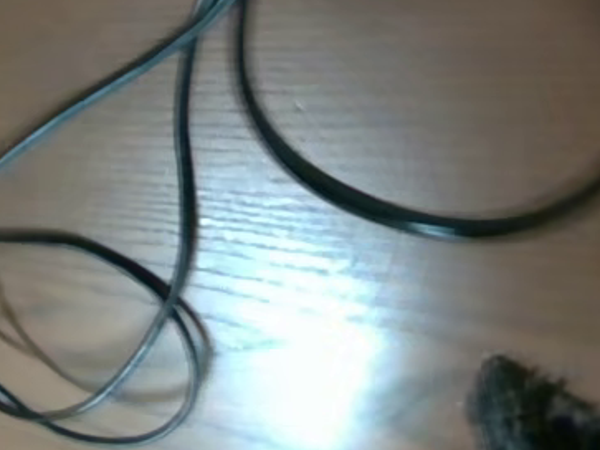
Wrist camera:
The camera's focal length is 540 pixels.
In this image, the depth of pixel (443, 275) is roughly 20.9 centimeters.
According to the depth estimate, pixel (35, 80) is 20.2 centimeters from the camera.
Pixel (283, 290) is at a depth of 22.3 centimeters.
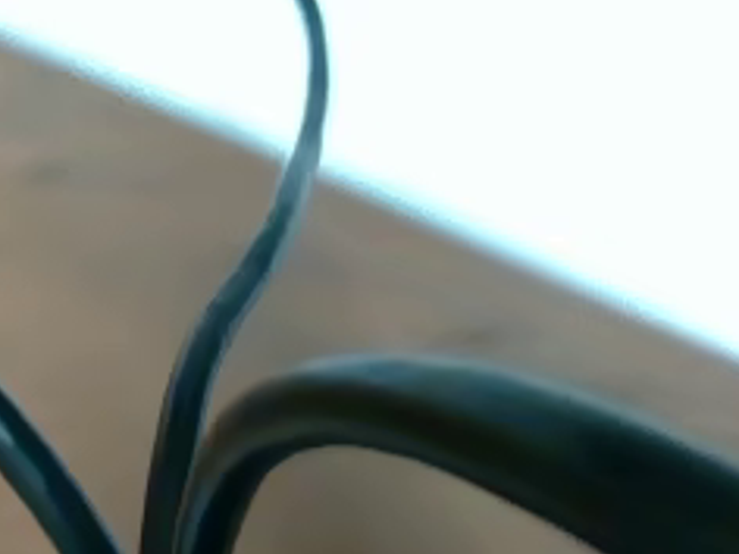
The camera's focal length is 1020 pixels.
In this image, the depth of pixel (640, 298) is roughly 63.5 centimeters.
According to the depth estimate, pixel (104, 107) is 55.9 centimeters from the camera.
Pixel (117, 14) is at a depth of 56.3 centimeters.
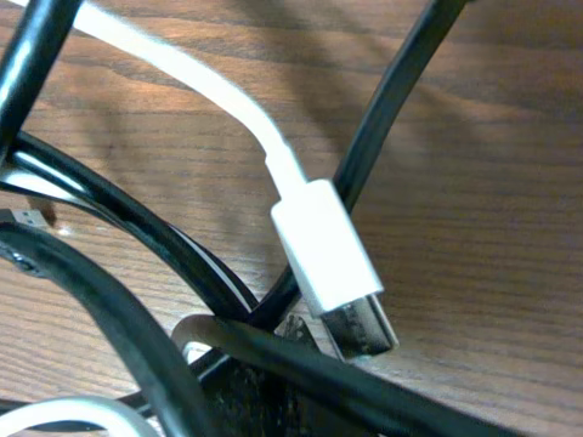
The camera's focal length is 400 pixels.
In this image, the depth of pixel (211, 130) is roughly 15.7 centimeters.
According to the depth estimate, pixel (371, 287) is 8.5 centimeters from the camera.
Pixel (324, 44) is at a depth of 15.1 centimeters.
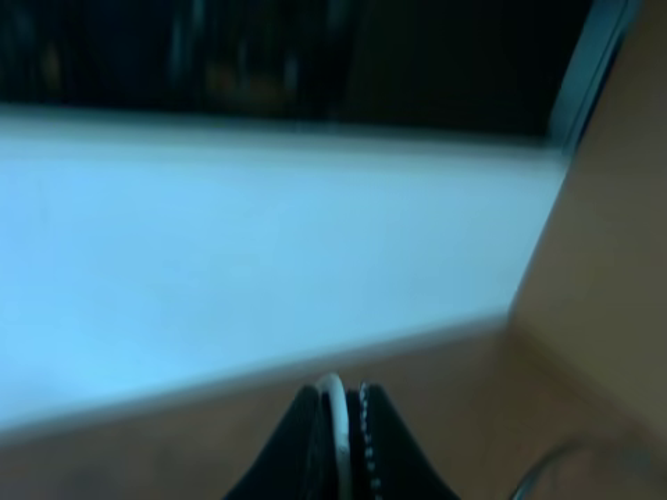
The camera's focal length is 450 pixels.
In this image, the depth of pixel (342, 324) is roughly 77.4 centimeters.
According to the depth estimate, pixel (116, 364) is 58.9 centimeters from the camera.
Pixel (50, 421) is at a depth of 58.1 centimeters.
